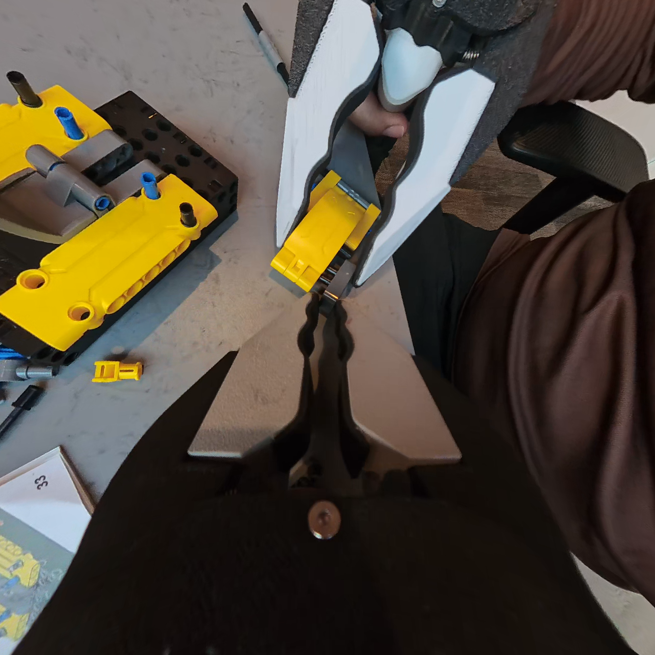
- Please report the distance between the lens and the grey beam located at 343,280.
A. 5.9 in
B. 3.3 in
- A
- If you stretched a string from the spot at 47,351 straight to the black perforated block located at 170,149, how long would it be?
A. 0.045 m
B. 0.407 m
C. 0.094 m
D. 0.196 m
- C
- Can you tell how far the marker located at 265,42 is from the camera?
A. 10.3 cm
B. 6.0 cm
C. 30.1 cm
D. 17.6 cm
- D
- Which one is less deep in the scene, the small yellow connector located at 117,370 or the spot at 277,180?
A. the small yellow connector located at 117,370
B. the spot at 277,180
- A
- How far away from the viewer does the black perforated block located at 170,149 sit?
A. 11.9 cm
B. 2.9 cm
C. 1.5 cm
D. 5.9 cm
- A
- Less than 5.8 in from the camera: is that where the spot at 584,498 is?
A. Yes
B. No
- B
